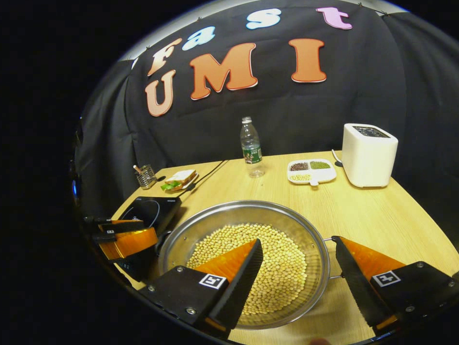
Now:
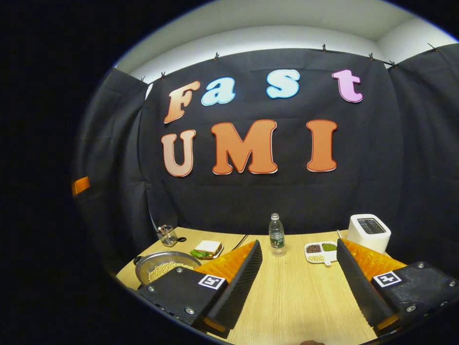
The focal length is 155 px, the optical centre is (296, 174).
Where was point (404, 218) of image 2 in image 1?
[411, 149]
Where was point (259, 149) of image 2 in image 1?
[237, 67]
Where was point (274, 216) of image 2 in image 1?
[246, 119]
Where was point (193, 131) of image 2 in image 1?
[173, 71]
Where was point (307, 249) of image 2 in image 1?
[291, 168]
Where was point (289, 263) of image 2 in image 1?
[266, 185]
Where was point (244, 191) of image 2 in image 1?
[224, 110]
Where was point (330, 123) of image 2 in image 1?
[316, 41]
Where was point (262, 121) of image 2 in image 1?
[240, 45]
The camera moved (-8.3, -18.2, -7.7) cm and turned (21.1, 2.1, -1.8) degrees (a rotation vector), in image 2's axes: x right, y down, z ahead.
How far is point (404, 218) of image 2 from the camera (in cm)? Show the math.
Match in image 1: (411, 149)
Lens distortion: too large to triangulate
Depth by eye ≈ 72.0 cm
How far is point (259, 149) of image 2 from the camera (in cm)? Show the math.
Match in image 1: (237, 67)
Lens distortion: too large to triangulate
Depth by eye ≈ 69.3 cm
